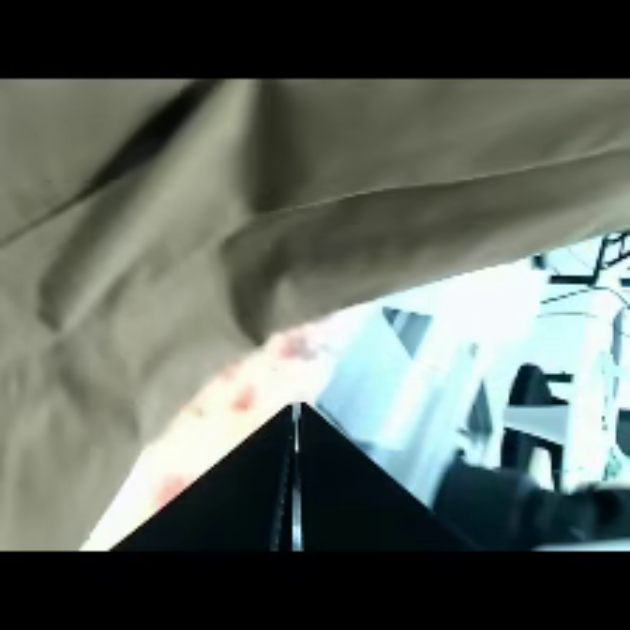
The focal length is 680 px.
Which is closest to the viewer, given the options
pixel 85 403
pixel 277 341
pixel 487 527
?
pixel 85 403

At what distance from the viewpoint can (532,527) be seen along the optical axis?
549 millimetres

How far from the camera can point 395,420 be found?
548mm

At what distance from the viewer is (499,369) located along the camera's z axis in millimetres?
778

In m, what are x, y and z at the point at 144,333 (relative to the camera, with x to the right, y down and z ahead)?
(-0.064, 0.003, 0.290)

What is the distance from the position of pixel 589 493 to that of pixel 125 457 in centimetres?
43.4

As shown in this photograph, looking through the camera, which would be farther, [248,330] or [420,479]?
[420,479]

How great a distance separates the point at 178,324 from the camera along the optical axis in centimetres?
30.9

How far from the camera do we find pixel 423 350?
0.583 metres

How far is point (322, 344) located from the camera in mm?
441

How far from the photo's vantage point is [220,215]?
0.307 m

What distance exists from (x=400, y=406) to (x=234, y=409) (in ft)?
0.736

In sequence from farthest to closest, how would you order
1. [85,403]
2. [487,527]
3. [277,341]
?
[487,527], [277,341], [85,403]

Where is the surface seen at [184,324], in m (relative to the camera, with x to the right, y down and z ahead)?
(-0.050, -0.001, 0.312)

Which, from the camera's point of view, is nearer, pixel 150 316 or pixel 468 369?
pixel 150 316

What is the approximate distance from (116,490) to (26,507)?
0.146 feet

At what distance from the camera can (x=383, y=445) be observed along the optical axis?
537 mm

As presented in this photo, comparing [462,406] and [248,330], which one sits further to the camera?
[462,406]

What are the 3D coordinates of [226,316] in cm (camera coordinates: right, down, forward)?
(-3.3, -0.5, 33.7)

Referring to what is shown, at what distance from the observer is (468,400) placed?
0.657m

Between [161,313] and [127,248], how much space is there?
1.56 inches

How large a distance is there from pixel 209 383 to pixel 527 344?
2.130ft
